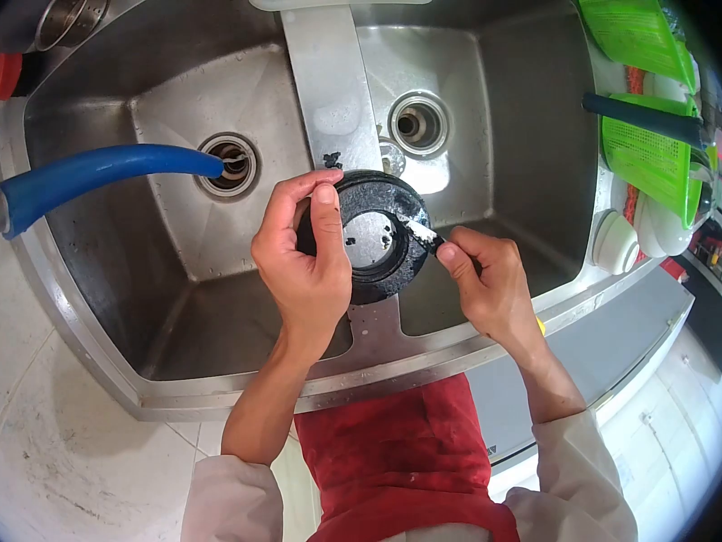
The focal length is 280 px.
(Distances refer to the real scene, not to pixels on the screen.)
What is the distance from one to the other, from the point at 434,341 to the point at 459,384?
0.205m

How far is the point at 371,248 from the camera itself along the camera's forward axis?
24.0 cm

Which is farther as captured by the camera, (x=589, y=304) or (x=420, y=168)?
(x=420, y=168)

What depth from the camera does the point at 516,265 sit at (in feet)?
0.668

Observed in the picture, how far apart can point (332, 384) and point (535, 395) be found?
24.2cm

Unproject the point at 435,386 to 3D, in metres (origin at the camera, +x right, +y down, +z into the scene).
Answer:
(0.129, 0.194, 0.433)

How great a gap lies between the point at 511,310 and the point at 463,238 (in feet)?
0.239

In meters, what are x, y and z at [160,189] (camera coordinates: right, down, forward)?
(-0.355, -0.148, 0.388)

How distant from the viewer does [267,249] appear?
0.575 feet

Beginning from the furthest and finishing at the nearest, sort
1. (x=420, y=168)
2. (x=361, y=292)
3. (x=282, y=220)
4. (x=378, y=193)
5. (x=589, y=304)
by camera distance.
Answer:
(x=420, y=168), (x=589, y=304), (x=361, y=292), (x=378, y=193), (x=282, y=220)

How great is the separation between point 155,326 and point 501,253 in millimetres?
468

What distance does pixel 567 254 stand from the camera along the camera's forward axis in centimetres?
35.3

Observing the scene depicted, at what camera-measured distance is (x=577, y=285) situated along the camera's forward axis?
33.6cm

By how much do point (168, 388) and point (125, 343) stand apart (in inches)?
3.49

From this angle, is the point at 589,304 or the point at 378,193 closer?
the point at 378,193

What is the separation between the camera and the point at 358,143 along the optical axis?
0.194 metres

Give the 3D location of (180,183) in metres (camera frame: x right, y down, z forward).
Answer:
(-0.316, -0.158, 0.400)

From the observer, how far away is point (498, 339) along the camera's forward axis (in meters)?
0.213

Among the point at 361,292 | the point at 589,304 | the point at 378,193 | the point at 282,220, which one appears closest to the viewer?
the point at 282,220

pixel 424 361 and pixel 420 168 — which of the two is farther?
pixel 420 168

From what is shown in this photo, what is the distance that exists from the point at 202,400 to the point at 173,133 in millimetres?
439

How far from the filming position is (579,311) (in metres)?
0.352

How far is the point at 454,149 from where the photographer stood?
473 mm
